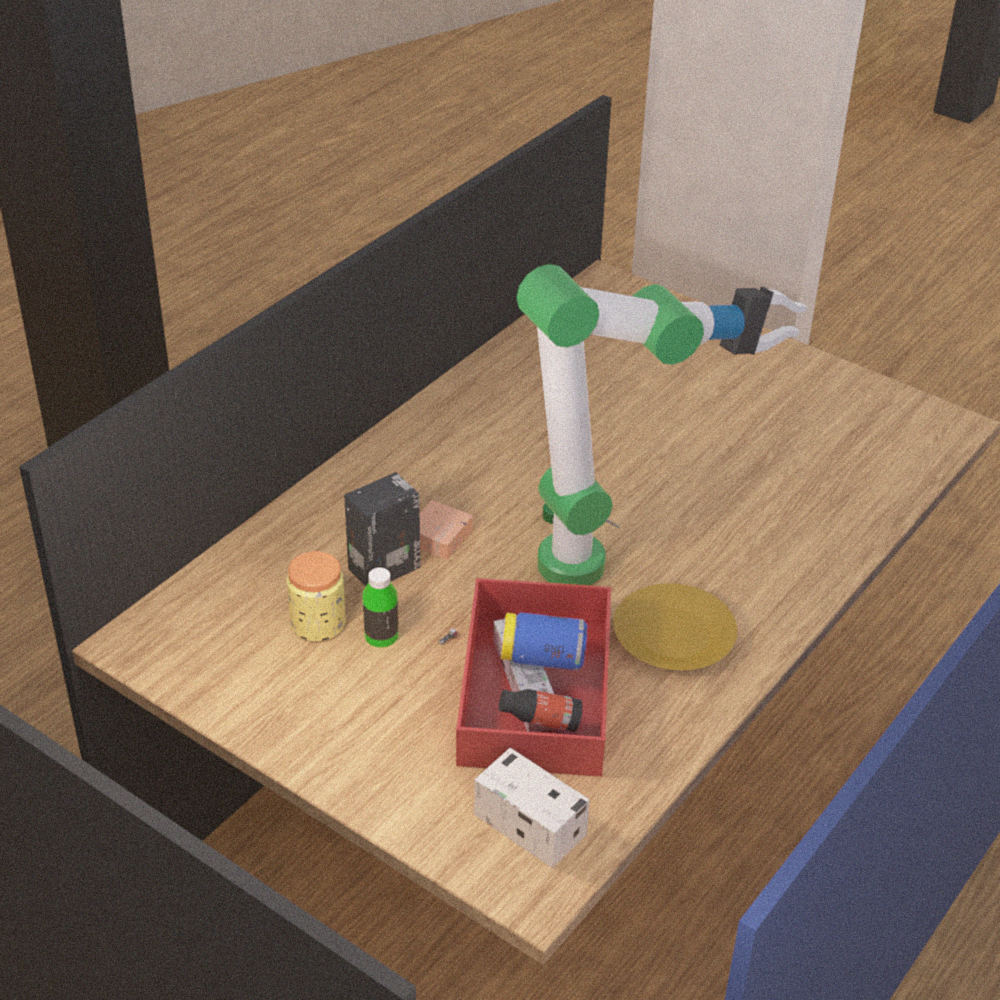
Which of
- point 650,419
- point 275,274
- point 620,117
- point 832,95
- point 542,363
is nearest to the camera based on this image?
point 542,363

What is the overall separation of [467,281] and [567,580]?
0.649 metres

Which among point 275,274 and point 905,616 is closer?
point 905,616

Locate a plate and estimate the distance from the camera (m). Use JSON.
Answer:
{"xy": [675, 626], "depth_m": 2.506}

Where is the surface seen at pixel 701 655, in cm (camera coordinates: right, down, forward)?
(29.5, 22.8, 245.5)

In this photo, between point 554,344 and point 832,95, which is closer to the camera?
point 554,344

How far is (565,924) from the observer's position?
6.891 ft

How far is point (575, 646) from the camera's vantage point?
2.337m

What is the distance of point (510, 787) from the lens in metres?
2.174

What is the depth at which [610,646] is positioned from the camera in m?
2.477

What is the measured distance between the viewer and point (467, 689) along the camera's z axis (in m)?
2.362

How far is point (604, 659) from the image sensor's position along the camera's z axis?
2.395 meters

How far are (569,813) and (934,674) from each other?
1.607ft

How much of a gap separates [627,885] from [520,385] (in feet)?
2.935

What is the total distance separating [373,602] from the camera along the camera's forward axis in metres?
2.411

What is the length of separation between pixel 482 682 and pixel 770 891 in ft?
2.322

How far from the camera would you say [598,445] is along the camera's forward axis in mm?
2844

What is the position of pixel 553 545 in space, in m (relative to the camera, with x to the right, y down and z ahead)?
(0.082, 0.070, 2.569)
